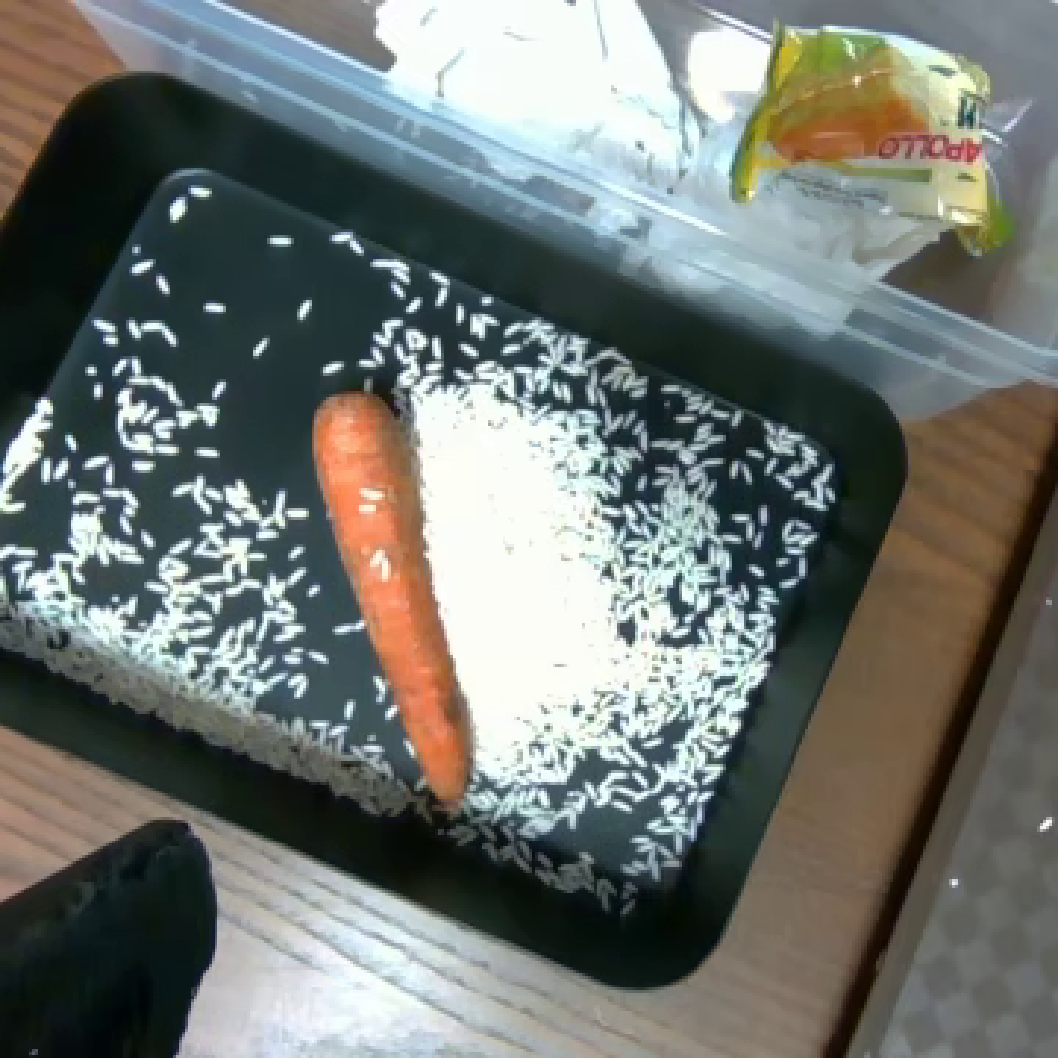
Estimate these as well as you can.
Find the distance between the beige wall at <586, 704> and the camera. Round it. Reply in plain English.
I can't answer that: there isn't a beige wall in the photo.
How far back from the lens is the carrot at <392, 589>? Round it. Reply in plain English.
It's about 28 centimetres away.
Where in the image do you see a wrapper, and how far from the camera (in cm)?
<880, 119>, 30 centimetres
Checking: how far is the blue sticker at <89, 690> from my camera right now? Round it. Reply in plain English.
I don't see any blue sticker in this image.
